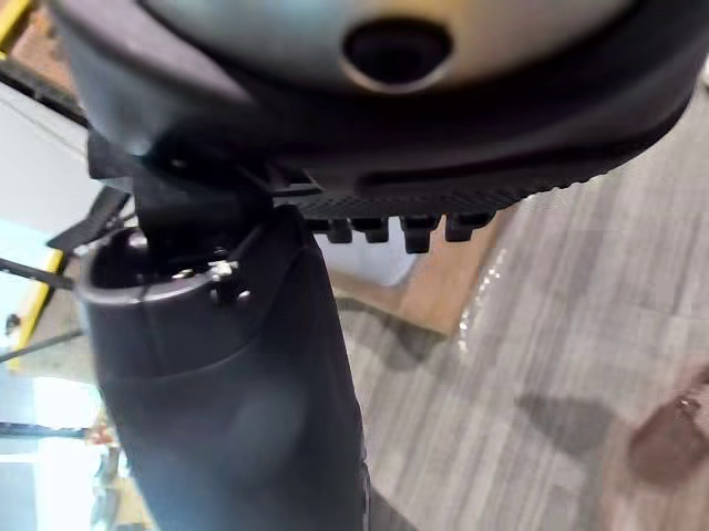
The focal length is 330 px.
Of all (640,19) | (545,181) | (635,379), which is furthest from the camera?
(635,379)

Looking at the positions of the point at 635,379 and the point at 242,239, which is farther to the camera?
the point at 635,379

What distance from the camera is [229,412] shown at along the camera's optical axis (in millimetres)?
63

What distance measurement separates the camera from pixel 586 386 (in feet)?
2.10

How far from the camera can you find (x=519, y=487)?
2.091 ft

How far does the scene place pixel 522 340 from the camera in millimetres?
708

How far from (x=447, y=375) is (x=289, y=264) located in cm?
75.0

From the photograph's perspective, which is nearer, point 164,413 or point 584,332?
point 164,413

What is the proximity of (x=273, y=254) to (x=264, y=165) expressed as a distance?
0.02 m

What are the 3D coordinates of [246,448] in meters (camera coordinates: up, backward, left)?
(-0.037, -0.070, 0.024)

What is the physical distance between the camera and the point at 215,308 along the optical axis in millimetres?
51

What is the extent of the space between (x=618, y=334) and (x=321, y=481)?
2.438 ft

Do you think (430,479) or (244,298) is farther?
(430,479)

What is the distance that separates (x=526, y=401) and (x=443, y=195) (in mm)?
736

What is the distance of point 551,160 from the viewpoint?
0.06m

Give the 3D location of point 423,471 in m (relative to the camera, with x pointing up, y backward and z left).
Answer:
(-0.432, -0.717, -0.132)

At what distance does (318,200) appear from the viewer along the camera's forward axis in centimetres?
7.4

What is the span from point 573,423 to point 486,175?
74.5 centimetres

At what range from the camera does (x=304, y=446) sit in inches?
3.24

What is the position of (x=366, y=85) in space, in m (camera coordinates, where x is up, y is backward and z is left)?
(0.029, -0.052, -0.001)

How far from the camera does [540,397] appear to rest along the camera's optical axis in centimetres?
66.7

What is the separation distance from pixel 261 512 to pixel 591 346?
2.439ft

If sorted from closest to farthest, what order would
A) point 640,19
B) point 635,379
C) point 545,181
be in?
1. point 640,19
2. point 545,181
3. point 635,379
